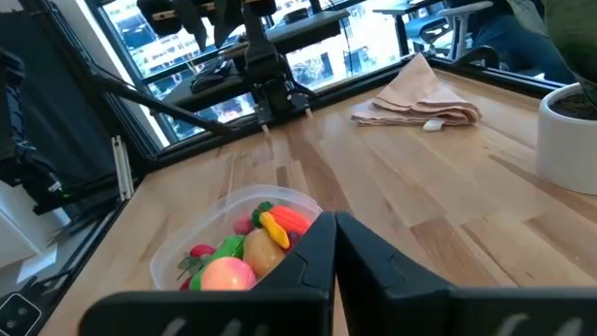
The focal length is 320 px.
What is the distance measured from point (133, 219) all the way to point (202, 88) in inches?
27.17

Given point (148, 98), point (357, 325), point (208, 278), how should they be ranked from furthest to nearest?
point (148, 98), point (208, 278), point (357, 325)

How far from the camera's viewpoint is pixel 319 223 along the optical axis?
9.2 cm

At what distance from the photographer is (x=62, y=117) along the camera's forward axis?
8.739 feet

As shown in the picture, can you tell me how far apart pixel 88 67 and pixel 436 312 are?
0.788m

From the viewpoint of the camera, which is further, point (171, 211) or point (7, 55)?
point (7, 55)

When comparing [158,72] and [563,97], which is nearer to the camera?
[563,97]

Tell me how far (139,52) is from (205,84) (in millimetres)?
2785

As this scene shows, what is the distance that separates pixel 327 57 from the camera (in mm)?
3205

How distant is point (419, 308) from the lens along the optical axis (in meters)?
0.043

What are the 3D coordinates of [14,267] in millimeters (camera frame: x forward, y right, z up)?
(2492, -2216, -777)

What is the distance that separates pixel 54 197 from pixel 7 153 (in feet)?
0.460

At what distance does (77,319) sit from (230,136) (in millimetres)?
463

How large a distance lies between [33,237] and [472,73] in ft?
10.399

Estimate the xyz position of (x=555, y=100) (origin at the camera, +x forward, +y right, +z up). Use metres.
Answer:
(0.277, 0.232, 0.061)

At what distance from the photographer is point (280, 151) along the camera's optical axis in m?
0.604

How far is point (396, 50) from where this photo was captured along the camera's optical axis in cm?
327.6

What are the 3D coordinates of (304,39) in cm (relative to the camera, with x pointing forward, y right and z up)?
(113.6, 2.4, 46.2)

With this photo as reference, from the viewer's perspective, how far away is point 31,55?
2.461m

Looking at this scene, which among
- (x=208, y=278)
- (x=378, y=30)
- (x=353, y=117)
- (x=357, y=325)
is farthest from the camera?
(x=378, y=30)

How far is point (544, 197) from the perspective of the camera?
0.296m

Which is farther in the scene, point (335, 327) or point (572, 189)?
point (572, 189)

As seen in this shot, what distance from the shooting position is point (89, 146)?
2.800 metres
